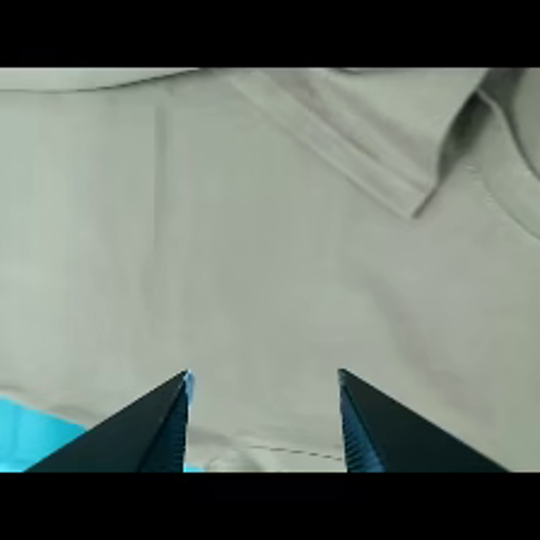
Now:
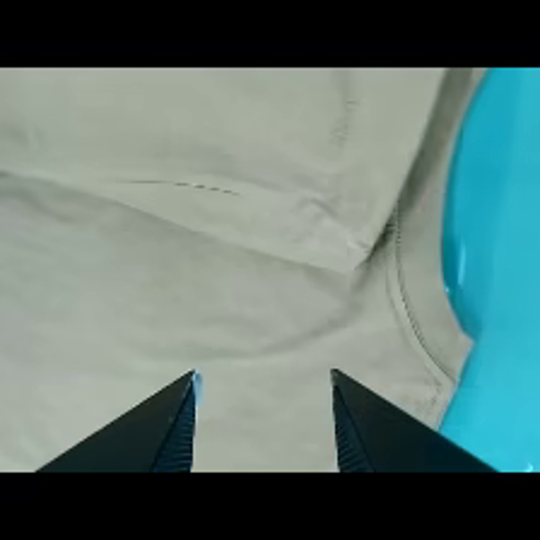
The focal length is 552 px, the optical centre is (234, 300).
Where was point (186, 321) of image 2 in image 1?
hidden
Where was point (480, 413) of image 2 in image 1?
out of view
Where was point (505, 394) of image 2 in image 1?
out of view
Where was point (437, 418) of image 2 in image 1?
out of view
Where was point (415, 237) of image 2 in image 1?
out of view
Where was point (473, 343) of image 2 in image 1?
out of view
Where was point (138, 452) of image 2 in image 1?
on the gripper
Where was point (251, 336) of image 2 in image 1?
hidden
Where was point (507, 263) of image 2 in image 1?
out of view
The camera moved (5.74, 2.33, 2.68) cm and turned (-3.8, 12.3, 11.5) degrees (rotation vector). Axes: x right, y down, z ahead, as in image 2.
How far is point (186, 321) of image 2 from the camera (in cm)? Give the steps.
In image 1: hidden, so can't triangulate
Depth ≈ 34.3 cm
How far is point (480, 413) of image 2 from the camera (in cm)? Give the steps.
In image 1: out of view, so can't triangulate
Depth ≈ 31.7 cm
